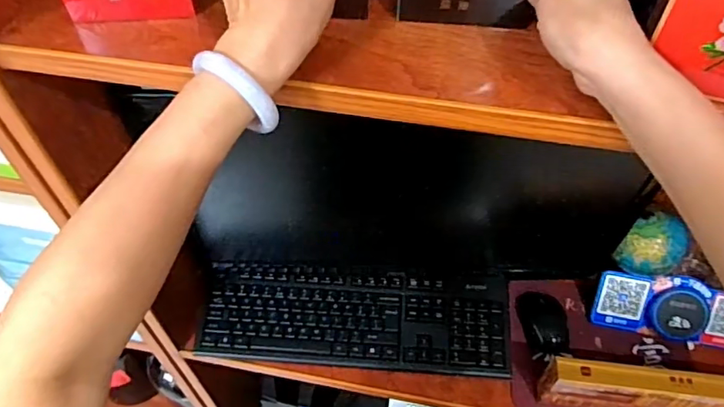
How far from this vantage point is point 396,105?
1.124ft

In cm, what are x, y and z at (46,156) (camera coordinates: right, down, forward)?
(-26.4, -3.9, 44.0)

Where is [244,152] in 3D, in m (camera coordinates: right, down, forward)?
(-0.179, -0.078, 0.802)

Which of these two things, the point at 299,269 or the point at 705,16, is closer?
the point at 705,16

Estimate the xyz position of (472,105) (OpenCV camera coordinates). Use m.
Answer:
(0.070, -0.062, 0.335)

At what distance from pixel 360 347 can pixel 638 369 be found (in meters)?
0.350

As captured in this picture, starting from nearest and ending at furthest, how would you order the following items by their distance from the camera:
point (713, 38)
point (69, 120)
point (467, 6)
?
point (713, 38), point (467, 6), point (69, 120)

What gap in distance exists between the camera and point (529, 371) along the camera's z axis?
716 millimetres

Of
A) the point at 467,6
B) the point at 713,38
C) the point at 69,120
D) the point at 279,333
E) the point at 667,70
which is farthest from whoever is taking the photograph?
the point at 279,333

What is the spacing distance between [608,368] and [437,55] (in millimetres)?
478

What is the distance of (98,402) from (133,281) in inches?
2.65

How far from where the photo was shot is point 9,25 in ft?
1.242

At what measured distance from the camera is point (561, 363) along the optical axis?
643 mm

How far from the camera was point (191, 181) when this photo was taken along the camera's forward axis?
11.75 inches

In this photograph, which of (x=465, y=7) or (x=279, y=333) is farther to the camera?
(x=279, y=333)

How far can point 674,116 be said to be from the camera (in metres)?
0.270

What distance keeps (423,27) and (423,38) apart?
0.015 m

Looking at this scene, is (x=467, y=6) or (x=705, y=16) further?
(x=467, y=6)

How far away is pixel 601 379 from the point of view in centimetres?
63.4

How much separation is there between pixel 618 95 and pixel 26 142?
43.5cm

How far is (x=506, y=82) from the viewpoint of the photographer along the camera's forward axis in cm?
34.2

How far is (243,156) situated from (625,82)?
24.04 inches

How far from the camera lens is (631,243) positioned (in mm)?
703
